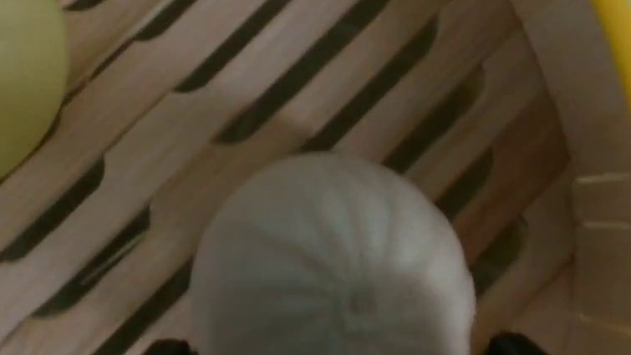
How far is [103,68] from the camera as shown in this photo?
0.18 metres

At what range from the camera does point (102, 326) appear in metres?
0.18

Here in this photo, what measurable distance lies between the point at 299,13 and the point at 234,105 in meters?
0.03

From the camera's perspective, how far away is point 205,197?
0.18 meters

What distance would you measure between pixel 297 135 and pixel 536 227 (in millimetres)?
63

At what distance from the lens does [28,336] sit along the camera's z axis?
175 millimetres

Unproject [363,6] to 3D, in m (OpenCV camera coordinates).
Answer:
(0.012, -0.042, 0.186)

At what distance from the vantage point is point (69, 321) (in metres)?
0.18

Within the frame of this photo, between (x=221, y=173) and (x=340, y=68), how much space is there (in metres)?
0.04

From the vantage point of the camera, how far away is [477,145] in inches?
7.36

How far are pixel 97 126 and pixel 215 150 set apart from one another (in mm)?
28

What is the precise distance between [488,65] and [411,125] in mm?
24

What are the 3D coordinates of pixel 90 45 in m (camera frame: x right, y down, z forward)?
(-0.054, -0.032, 0.181)

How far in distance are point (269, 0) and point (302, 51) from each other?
0.01m

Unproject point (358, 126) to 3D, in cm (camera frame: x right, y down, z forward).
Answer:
(1.1, -1.2, 18.5)

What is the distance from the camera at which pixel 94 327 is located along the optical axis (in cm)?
17.6

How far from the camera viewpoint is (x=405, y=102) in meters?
0.19

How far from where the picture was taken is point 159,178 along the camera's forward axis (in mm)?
180
